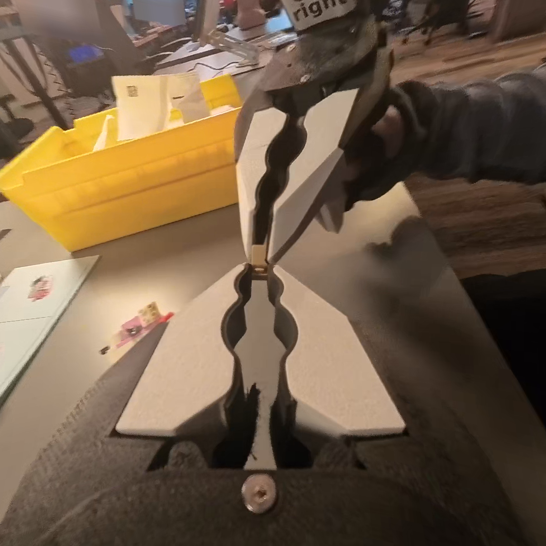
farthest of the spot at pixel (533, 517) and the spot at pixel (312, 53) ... spot at pixel (312, 53)
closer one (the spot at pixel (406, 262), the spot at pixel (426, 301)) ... spot at pixel (426, 301)
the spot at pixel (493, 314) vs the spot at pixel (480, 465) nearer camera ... spot at pixel (480, 465)
